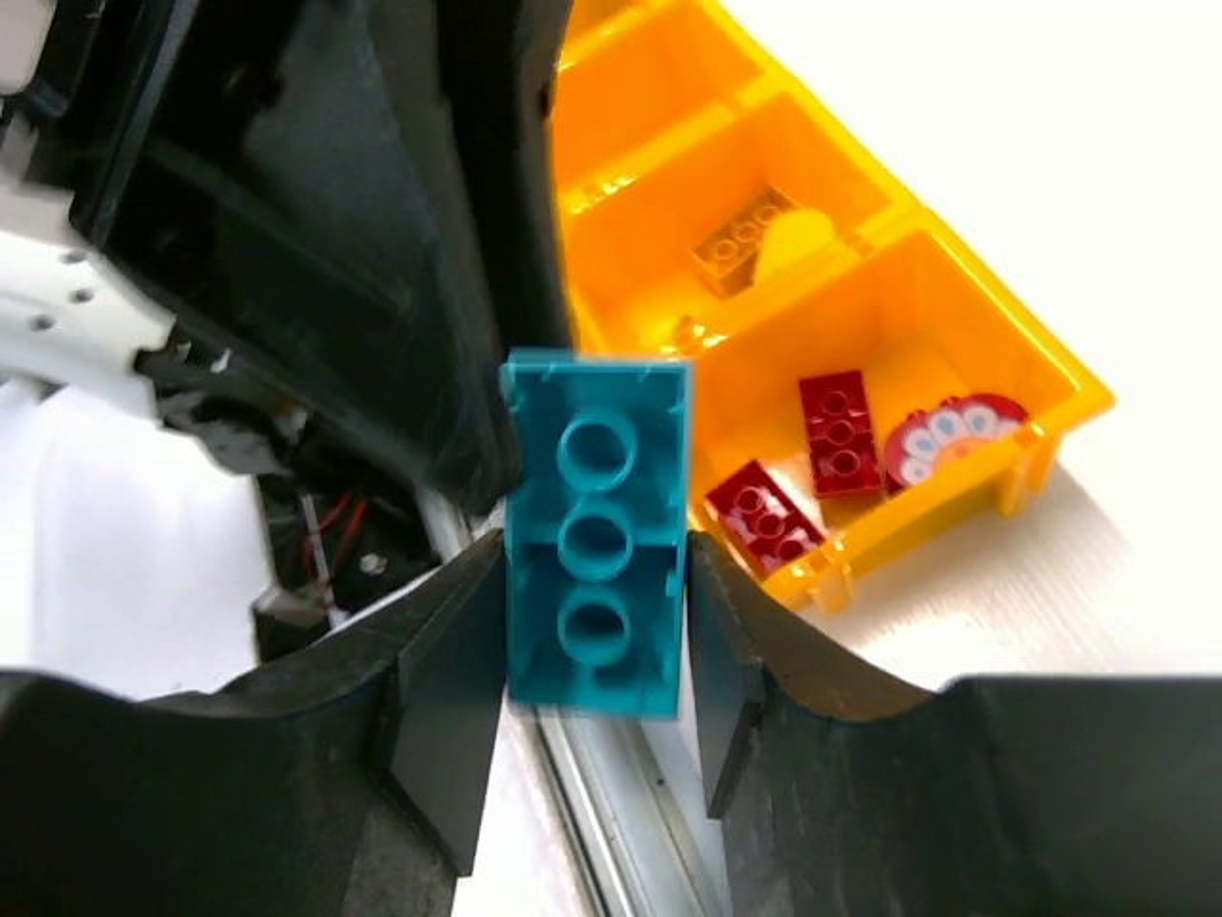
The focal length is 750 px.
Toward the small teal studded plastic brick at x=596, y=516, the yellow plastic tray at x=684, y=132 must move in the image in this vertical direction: down.
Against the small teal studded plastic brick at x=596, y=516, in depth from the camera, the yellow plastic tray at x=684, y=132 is farther.
